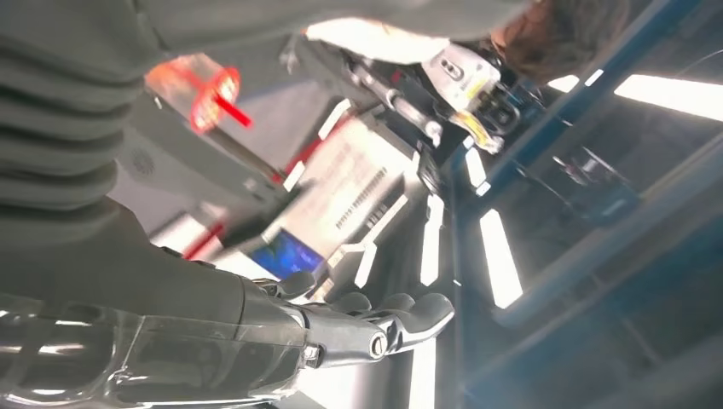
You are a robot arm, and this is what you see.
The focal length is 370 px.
1. which one is more distant the spot at pixel (182, 76) or the spot at pixel (209, 244)
1. the spot at pixel (182, 76)
2. the spot at pixel (209, 244)
2
2. which one is more distant the spot at pixel (221, 79) or the spot at pixel (474, 54)
1. the spot at pixel (474, 54)
2. the spot at pixel (221, 79)
1
